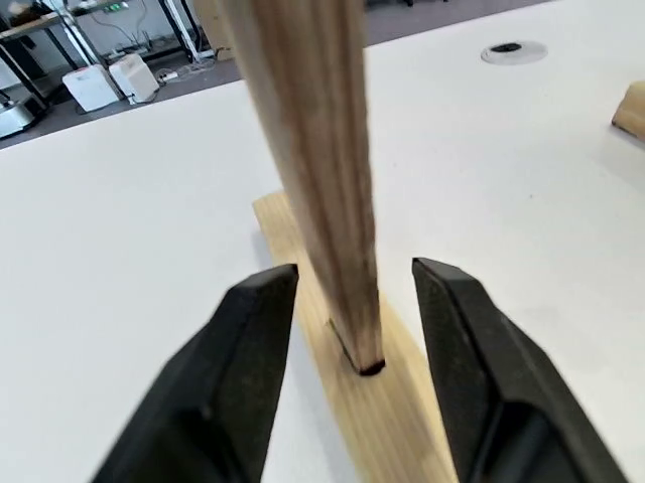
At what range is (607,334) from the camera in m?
0.129

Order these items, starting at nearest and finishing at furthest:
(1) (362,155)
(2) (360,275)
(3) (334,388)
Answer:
(1) (362,155) → (2) (360,275) → (3) (334,388)

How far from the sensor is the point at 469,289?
0.232 ft

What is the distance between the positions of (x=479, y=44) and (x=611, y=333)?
0.354 metres

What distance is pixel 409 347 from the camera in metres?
0.117

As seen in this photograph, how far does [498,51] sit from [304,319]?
369 mm

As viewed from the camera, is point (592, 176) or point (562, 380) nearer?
point (562, 380)

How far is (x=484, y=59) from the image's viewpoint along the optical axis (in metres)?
0.322

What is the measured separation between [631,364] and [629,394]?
1.3 cm

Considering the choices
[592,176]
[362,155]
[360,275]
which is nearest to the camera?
[362,155]

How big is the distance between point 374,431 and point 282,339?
4.7cm

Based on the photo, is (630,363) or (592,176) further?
(592,176)

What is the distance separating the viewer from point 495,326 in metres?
0.062

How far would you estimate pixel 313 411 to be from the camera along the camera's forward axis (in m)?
0.132

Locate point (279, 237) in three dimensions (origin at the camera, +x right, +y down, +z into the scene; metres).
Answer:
(-0.031, -0.012, 0.174)

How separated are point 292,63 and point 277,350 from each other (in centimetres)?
6.5

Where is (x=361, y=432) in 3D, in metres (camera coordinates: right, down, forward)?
(0.009, 0.058, 0.101)

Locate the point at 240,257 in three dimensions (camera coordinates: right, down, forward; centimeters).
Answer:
(-6.3, -0.1, 20.7)

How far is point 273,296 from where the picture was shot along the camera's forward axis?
78 millimetres

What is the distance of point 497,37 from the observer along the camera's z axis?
34.8 centimetres

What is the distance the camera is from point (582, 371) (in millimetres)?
122

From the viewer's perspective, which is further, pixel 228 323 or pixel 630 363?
pixel 630 363
